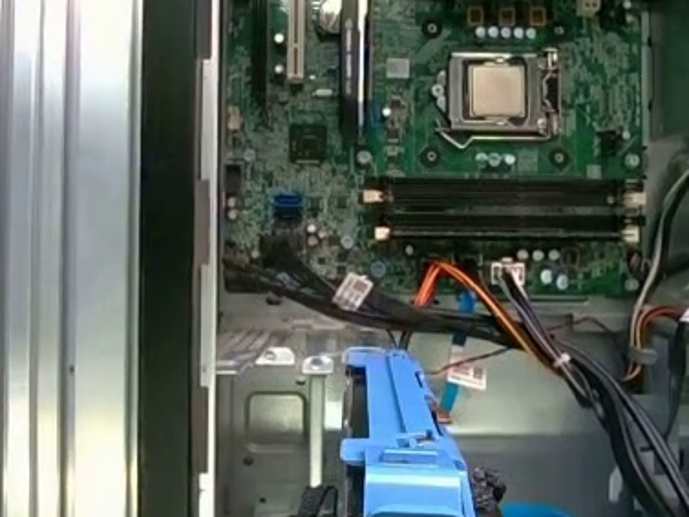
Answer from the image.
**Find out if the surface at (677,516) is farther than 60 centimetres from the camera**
nope

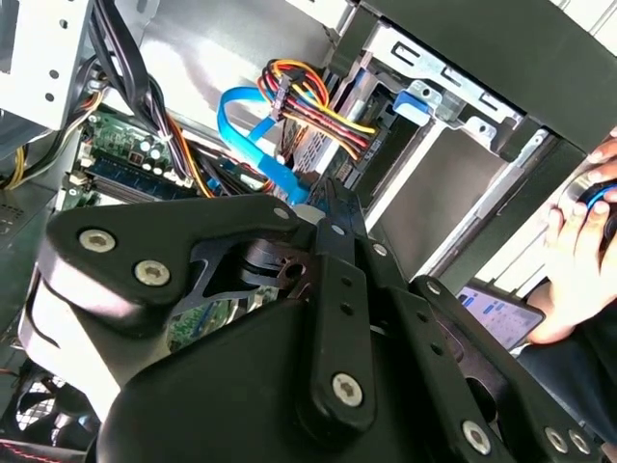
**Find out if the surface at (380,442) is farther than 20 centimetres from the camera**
nope

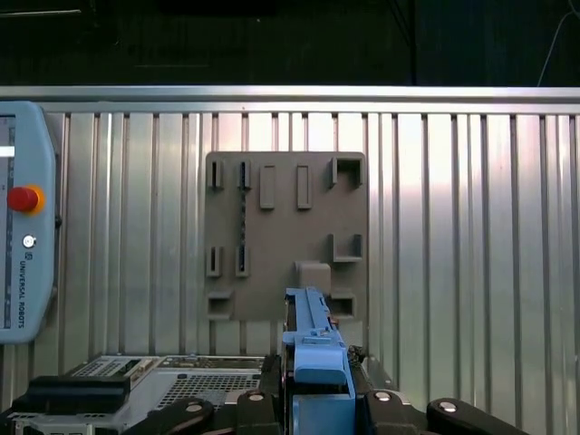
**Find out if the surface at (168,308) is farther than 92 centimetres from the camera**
nope

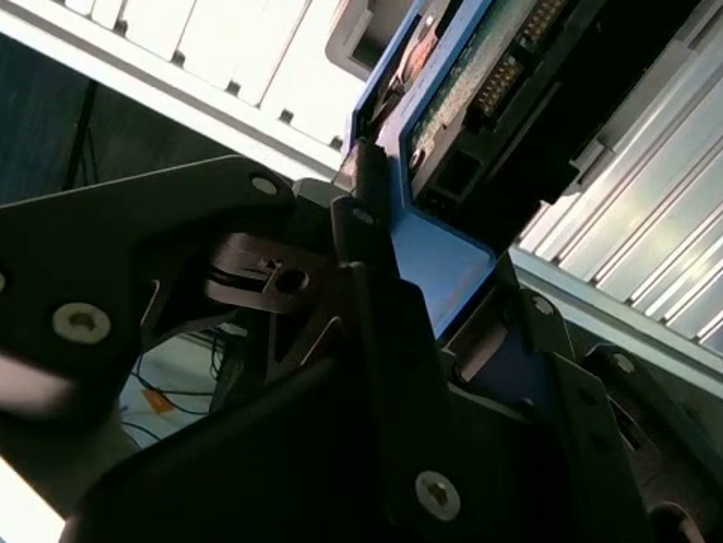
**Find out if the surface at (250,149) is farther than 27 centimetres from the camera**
yep

